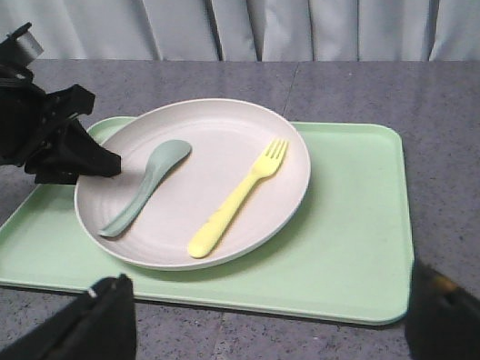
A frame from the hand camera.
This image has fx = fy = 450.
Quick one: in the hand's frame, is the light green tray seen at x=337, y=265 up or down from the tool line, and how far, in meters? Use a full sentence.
For the arm to point straight at the light green tray seen at x=337, y=265, its up/down shift in the tool frame is 0.124 m down.
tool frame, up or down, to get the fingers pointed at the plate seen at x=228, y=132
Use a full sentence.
For pointing at the plate seen at x=228, y=132, the required vertical shift in the gripper's own frame is down.
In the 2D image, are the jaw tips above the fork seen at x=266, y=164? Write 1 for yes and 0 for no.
0.
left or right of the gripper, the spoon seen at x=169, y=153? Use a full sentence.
The lateral correction needed for the spoon seen at x=169, y=153 is to the left.
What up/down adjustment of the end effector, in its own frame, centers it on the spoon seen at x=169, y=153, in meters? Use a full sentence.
The gripper's vertical error to the spoon seen at x=169, y=153, expressed in its own frame, is 0.073 m down.
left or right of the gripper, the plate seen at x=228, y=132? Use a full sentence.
The lateral correction needed for the plate seen at x=228, y=132 is to the left.
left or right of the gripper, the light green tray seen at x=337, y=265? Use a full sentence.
The lateral correction needed for the light green tray seen at x=337, y=265 is to the right.
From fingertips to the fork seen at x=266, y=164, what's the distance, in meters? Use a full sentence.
The separation between the fingertips and the fork seen at x=266, y=164 measures 0.366 m.
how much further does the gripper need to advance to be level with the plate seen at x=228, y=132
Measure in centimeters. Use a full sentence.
Ignoring sideways offset, the plate seen at x=228, y=132 is ahead of the fingertips along the approach axis by 41.1 cm.
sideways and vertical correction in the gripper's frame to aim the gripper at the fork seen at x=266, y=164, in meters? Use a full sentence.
The in-plane displacement from the gripper axis to the fork seen at x=266, y=164 amounts to 0.003 m right and 0.078 m down.
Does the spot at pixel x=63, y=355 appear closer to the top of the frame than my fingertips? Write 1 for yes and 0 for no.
0.
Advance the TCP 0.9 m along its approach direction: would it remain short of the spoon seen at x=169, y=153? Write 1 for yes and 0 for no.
0
